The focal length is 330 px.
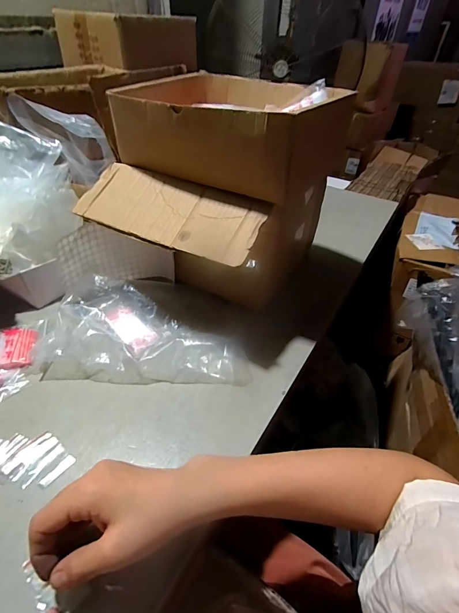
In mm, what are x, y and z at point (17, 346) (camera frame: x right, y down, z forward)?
(-298, 56, 465)

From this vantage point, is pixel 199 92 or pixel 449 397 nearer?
pixel 449 397

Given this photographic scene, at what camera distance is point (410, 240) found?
0.902 meters

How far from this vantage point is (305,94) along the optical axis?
1.664 ft

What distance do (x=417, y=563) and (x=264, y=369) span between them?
10.75 inches

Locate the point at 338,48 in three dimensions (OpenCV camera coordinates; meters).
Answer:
(0.592, -1.398, 1.788)

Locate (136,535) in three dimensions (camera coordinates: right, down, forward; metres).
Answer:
(-0.069, 0.170, 0.245)

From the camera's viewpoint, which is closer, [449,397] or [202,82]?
[449,397]

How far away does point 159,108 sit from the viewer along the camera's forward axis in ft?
1.336

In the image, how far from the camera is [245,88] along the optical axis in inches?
22.02

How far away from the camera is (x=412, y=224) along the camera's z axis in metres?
0.966

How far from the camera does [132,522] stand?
0.814ft

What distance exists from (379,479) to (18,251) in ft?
2.014

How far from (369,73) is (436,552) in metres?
2.139

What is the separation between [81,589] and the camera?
282mm

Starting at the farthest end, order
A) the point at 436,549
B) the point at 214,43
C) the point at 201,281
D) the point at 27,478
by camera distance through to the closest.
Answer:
the point at 214,43 → the point at 201,281 → the point at 27,478 → the point at 436,549

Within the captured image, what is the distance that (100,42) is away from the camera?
30.76 inches

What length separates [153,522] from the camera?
0.253m

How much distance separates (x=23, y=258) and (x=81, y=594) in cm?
47.1

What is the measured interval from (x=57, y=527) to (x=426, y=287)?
1.864 feet

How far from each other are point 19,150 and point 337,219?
0.611 metres

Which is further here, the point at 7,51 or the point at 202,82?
the point at 7,51

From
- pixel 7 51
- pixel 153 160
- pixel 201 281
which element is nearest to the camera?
pixel 153 160
